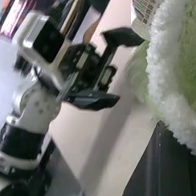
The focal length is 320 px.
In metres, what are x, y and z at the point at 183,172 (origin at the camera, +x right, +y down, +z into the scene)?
(0.017, 0.015, 0.063)

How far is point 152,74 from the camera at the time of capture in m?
0.072

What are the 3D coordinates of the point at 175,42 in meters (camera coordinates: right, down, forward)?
(0.017, -0.012, 0.070)

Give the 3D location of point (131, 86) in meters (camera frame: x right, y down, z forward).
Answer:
(0.045, -0.016, 0.428)

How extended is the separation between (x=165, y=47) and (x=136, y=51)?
386mm

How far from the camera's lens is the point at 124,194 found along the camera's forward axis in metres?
0.065

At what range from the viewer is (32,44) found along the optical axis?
34.3cm

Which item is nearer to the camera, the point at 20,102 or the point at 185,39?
the point at 185,39

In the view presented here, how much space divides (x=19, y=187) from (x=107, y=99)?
17.2cm

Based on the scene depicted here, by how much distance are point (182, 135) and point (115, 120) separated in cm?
36.0

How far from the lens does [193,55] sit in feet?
0.256

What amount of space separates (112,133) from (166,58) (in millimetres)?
353

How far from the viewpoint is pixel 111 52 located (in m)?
0.385

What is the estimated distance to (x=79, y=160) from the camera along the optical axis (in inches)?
18.30

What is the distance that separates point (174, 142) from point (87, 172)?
0.371m

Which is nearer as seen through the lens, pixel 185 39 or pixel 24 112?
pixel 185 39

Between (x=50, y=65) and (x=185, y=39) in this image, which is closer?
(x=185, y=39)

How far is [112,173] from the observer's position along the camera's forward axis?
1.245 ft

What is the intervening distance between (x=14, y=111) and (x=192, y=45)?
0.371m

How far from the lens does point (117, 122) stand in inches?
16.43

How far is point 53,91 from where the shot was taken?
1.393 ft
